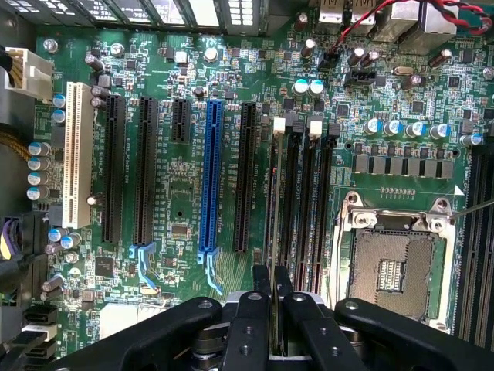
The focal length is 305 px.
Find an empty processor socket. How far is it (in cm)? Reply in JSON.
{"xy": [394, 266], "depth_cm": 19.0}
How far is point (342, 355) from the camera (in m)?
0.07
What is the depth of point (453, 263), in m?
0.19
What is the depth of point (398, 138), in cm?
18.7
